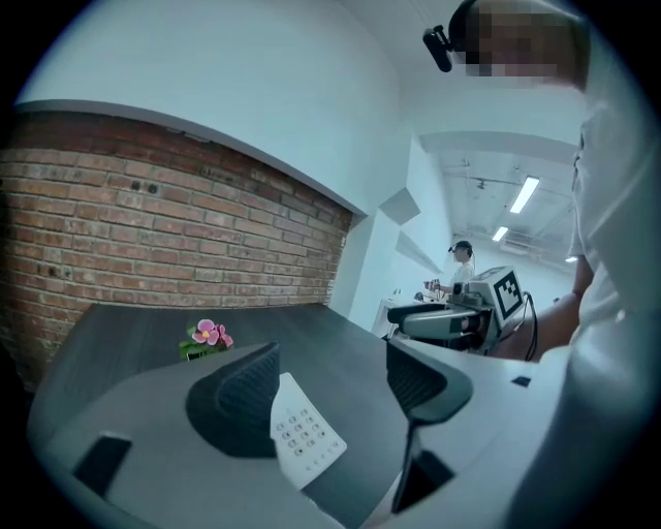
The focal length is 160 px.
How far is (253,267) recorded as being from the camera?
69.1 centimetres

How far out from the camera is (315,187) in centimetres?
73.4

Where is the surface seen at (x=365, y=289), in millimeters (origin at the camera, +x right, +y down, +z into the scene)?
(240, 168, 1059)

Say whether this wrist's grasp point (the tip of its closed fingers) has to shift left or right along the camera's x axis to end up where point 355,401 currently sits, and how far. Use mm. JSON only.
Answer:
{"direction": "right", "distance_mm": 62}

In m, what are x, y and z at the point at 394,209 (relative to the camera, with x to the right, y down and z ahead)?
(0.437, -0.389, 0.996)

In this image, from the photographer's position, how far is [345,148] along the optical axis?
70.5 cm

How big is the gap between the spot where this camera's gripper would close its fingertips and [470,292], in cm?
21.7

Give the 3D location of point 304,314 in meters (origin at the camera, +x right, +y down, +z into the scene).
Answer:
(-0.142, 0.265, 0.816)

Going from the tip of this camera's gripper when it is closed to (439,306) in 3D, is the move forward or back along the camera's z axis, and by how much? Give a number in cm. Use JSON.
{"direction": "forward", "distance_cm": 10.9}

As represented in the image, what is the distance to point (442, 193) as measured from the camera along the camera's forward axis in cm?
233.7

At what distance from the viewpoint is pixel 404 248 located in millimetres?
1859

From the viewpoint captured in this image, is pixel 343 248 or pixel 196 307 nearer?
pixel 196 307

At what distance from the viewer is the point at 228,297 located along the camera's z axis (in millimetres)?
631

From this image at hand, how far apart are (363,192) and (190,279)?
986 mm

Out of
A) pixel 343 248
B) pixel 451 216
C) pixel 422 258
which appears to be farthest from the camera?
pixel 451 216

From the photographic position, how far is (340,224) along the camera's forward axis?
1.019 metres

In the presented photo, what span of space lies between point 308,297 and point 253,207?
2.003ft

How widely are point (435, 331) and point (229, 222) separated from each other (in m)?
0.730

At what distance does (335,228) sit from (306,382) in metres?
0.849

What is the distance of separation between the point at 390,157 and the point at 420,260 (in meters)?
2.160

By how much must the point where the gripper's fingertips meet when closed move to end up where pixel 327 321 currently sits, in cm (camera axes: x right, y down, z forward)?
(-2.2, 24.8, 69.9)

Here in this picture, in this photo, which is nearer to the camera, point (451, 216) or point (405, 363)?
point (405, 363)

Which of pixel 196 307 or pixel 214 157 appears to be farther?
pixel 196 307

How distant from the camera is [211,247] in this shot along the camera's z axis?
541 mm

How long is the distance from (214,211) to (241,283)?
0.336 m

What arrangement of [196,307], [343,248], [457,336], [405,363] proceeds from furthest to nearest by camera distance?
[343,248] → [196,307] → [457,336] → [405,363]

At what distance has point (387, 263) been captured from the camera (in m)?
1.207
